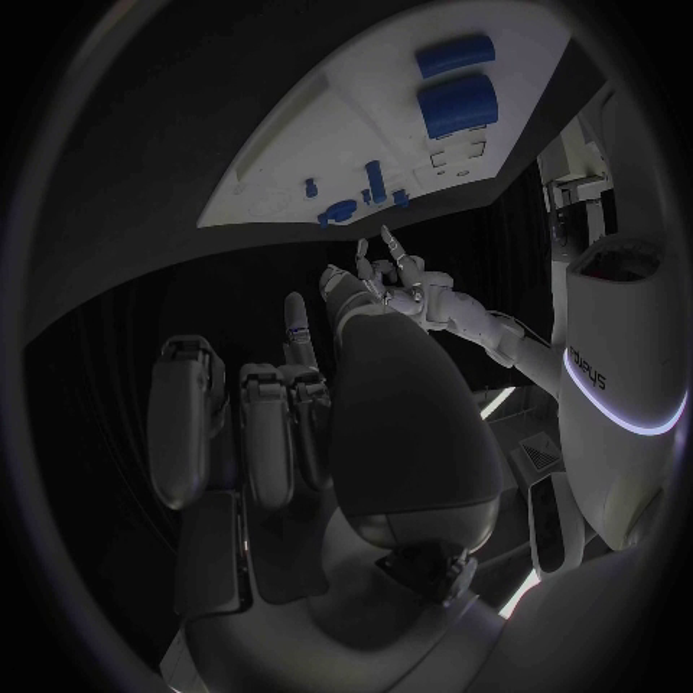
### Do you think the spot at pixel (361,194) or the spot at pixel (257,172) is closer to the camera? Format: JSON
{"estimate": "spot at pixel (257,172)"}

### Do you think the spot at pixel (345,165) or the spot at pixel (386,182) is closer to the camera? Format: JSON
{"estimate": "spot at pixel (345,165)"}

### Do you think the spot at pixel (396,197) or the spot at pixel (225,191) is closer to the camera? Format: JSON
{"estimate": "spot at pixel (225,191)"}

